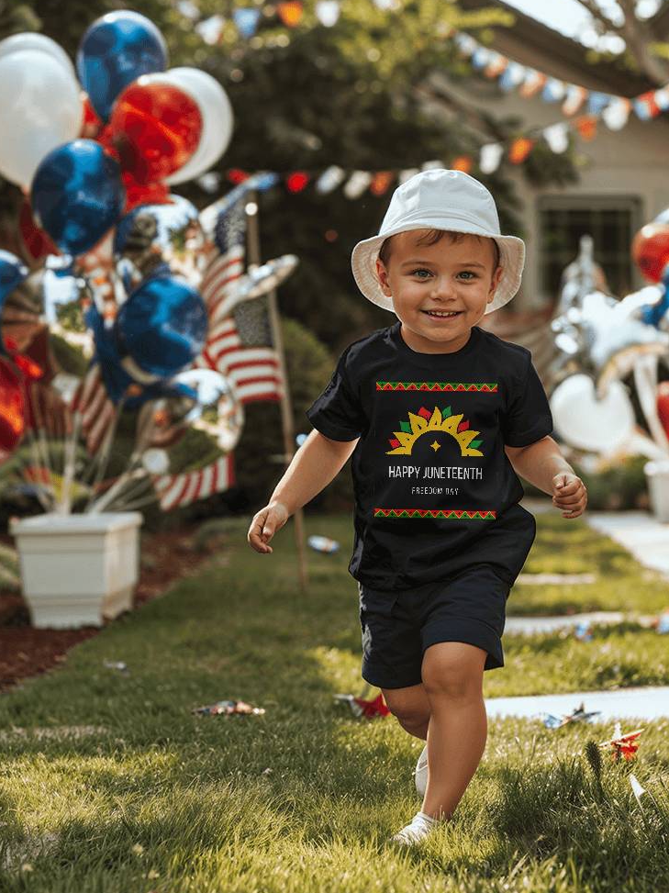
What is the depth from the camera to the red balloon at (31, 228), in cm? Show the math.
Edges: (23, 199), (56, 256)
Real size across the view ≈ 30.9 cm
Apparent size = √((56 − 23)² + (256 − 199)²) = 66 px
Focal length ≈ 1220 px
Distance = focal length × real size / apparent size = 1220 × 30.9 / 66 = 571.2 cm
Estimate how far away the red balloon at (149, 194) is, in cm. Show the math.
Edges: (124, 192), (170, 192)
Real size across the view ≈ 20.9 cm
Apparent size = 170 − 124 = 46 px
Distance = focal length × real size / apparent size = 1220 × 20.9 / 46 = 554.3 cm
